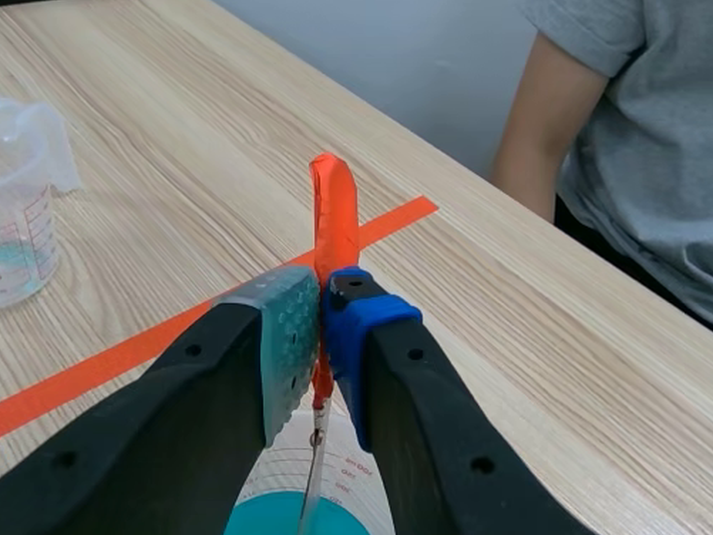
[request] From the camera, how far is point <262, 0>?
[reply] 83.5 centimeters
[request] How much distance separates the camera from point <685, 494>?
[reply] 28.8 centimeters
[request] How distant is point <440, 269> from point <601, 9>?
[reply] 35.2 centimeters
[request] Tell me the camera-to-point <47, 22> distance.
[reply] 59.8 centimeters
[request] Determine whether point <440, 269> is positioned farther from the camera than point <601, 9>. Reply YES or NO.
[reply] NO
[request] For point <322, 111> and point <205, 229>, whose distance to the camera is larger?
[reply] Point <322, 111>
